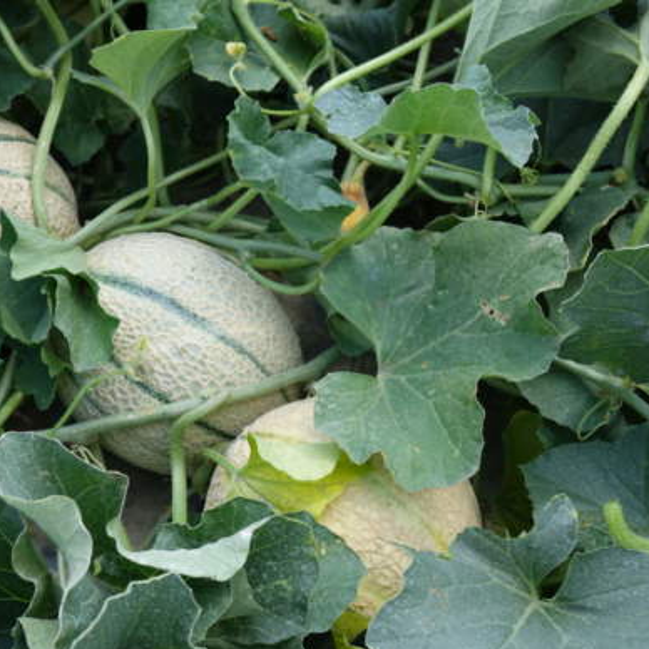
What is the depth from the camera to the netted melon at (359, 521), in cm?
63.0
